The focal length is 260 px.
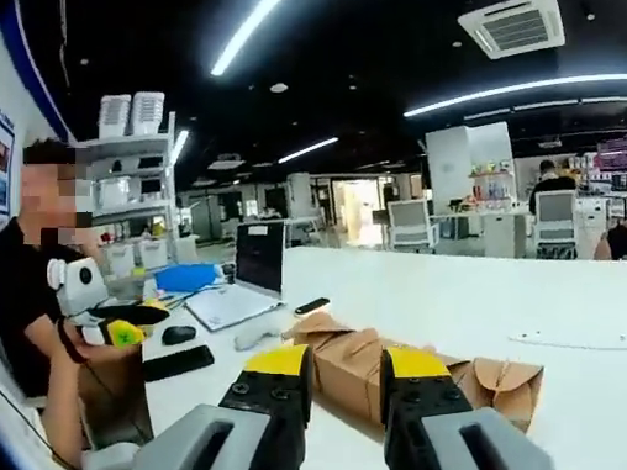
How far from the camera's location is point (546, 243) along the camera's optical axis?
1.715 m

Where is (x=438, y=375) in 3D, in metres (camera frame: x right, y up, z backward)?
(0.048, -0.057, -0.084)

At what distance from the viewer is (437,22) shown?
63.50 inches

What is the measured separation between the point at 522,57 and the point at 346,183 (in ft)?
13.646

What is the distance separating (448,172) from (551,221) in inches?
127.99

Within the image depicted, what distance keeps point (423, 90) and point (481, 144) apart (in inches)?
49.41

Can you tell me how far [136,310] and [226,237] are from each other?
577.2 cm

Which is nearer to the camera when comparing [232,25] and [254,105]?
[232,25]

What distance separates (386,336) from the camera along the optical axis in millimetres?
504

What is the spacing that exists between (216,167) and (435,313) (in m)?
5.577

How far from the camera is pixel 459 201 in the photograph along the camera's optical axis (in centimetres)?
419.3

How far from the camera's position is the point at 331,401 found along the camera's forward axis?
0.334 m

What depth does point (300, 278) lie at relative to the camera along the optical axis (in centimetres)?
105.1

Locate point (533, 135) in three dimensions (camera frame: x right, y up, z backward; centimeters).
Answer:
(474.9, 220.8, -385.2)

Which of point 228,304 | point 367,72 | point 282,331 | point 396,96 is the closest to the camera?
point 282,331

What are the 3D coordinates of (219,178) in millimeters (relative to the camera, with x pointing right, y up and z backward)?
(-2193, 1273, -5614)

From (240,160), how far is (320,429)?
223.71 inches

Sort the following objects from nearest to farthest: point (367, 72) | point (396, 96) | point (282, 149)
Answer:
point (367, 72) < point (396, 96) < point (282, 149)

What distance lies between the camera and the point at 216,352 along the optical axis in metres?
0.518

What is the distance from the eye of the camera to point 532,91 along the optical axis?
2.581 m

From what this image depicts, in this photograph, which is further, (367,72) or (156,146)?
(367,72)

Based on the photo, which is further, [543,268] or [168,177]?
[168,177]

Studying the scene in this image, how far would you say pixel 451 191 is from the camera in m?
4.614
